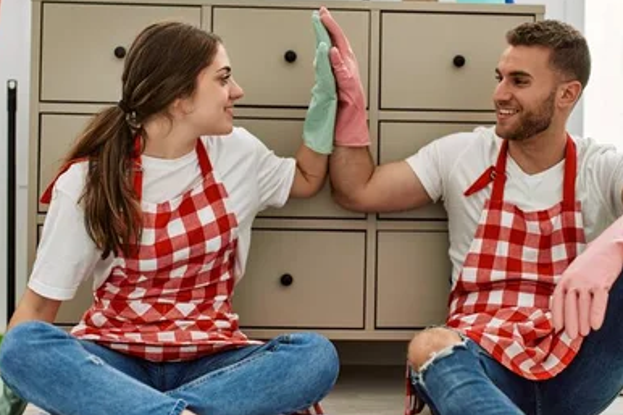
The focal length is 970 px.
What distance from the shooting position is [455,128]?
7.44 ft

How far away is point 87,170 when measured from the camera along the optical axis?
5.95 ft

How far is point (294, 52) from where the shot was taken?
2.22 meters

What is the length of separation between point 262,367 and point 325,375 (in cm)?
11

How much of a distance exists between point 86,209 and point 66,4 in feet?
2.18

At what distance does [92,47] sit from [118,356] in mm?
798

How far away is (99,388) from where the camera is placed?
154 centimetres

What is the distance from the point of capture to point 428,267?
89.3 inches

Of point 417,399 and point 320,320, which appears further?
point 320,320

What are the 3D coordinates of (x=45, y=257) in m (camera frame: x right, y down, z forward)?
(-0.48, 0.09, 1.77)

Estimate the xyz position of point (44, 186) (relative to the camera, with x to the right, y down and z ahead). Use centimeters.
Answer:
(-61, -5, 224)

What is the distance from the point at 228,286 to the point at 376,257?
47cm

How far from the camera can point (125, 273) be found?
5.97ft

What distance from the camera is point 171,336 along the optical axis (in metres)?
1.76

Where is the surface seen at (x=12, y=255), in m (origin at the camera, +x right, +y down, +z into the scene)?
(-0.77, 0.12, 2.51)

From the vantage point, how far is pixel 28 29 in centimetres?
277

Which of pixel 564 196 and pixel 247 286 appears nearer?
pixel 564 196

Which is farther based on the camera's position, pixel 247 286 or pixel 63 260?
pixel 247 286

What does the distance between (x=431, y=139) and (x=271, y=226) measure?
425mm

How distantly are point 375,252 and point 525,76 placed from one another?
1.88 ft

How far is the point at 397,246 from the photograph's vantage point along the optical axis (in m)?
2.26
